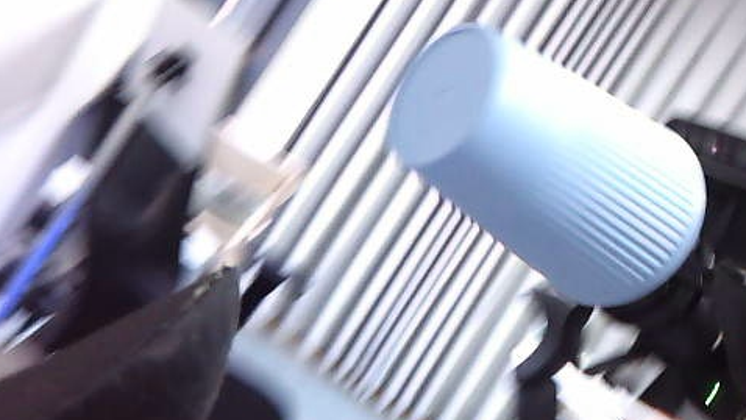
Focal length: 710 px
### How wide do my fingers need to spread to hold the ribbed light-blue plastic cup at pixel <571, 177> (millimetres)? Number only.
89

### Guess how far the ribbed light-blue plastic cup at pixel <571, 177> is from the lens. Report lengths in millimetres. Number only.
321

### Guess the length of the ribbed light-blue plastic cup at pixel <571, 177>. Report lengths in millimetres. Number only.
161

